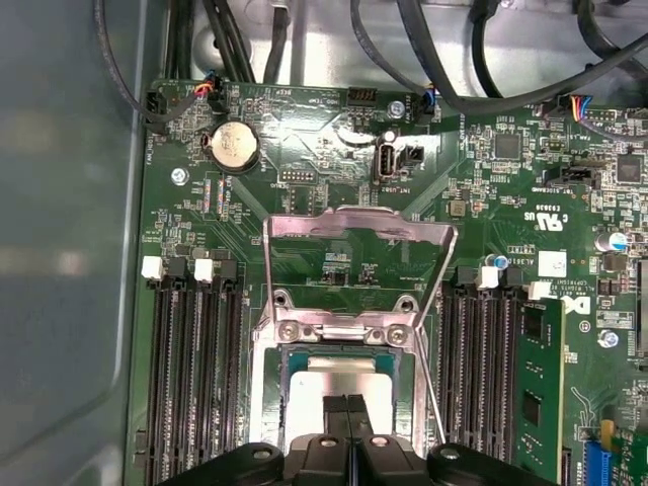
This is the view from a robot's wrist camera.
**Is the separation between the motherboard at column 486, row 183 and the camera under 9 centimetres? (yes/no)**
No

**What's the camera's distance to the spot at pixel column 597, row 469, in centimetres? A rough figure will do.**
That's 17 centimetres.

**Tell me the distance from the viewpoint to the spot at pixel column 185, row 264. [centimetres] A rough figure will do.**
Approximately 16 centimetres.

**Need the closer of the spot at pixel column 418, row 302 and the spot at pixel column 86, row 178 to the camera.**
The spot at pixel column 86, row 178 is in front.

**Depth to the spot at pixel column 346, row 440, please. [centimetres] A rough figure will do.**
I'd estimate 11 centimetres.

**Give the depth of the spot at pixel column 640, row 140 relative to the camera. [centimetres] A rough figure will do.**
Depth: 17 centimetres.

